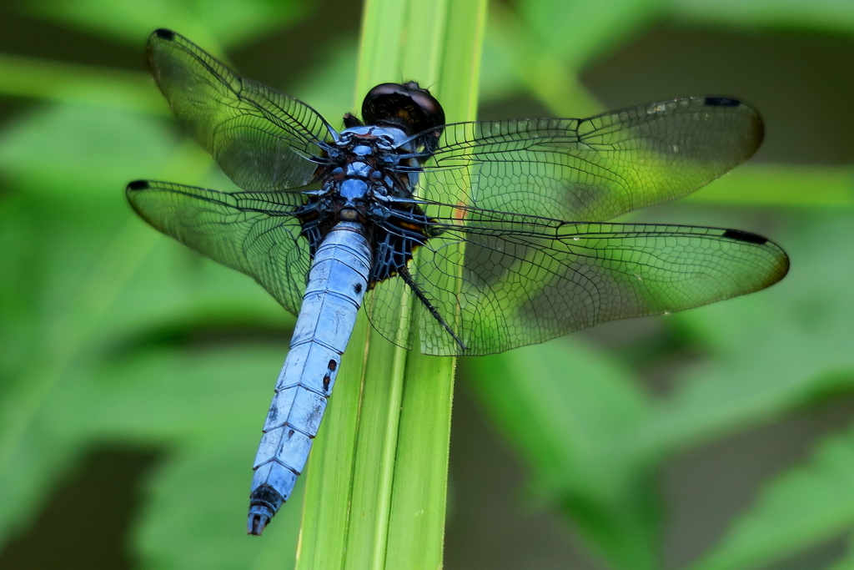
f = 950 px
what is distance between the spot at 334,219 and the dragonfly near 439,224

Around 10 mm, point to point.

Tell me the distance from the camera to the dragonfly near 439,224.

The dragonfly near 439,224 sits about 81 mm away.

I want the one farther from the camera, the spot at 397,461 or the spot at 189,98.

The farther one is the spot at 189,98.

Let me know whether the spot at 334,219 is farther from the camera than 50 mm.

Yes.

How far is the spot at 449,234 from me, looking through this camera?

It's 82 mm away.

